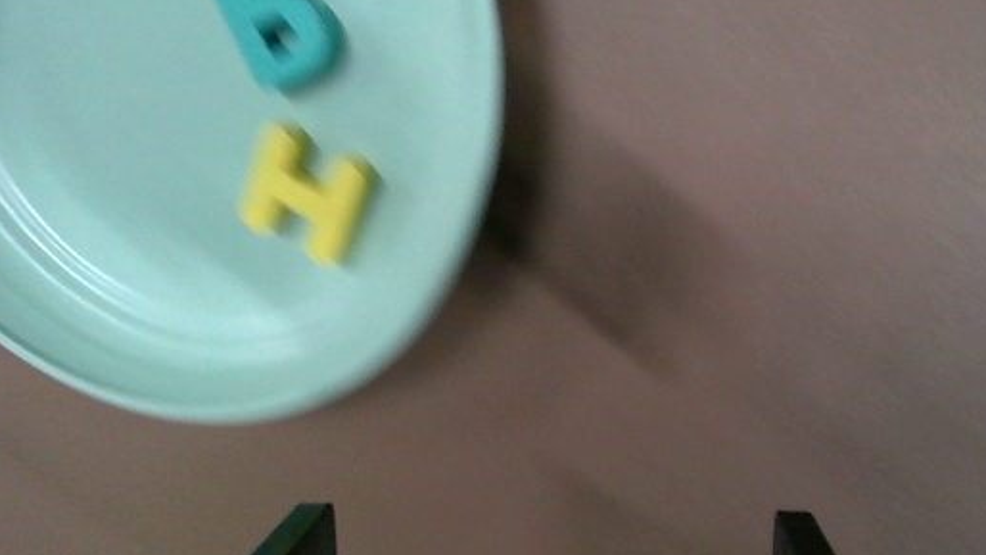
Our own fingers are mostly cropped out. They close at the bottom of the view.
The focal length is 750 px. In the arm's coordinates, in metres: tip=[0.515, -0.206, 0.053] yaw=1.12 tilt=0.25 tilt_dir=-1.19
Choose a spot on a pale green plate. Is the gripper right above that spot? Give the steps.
Pale green plate: at (453, 85)
Where the gripper would land: (601, 422)
Gap right in the image ≈ -0.033 m
Gap up in the image ≈ 0.098 m
Image right, in the arm's axes = (cos(yaw), sin(yaw)) = (cos(1.12), sin(1.12)) = (0.436, 0.900)
Image up, in the arm's axes = (-sin(yaw), cos(yaw)) = (-0.900, 0.436)
Move = gap right × image right + gap up × image up = -0.033 × (0.436, 0.900) + 0.098 × (-0.900, 0.436) = (-0.103, 0.013) m
Goal = tip + move = (0.515, -0.206) + (-0.103, 0.013) = (0.412, -0.193) m
Length of the move = √((-0.103)² + 0.013²) = 0.104 m
Lined up (within 0.02 m)? 0.104 ≥ 0.02, so no
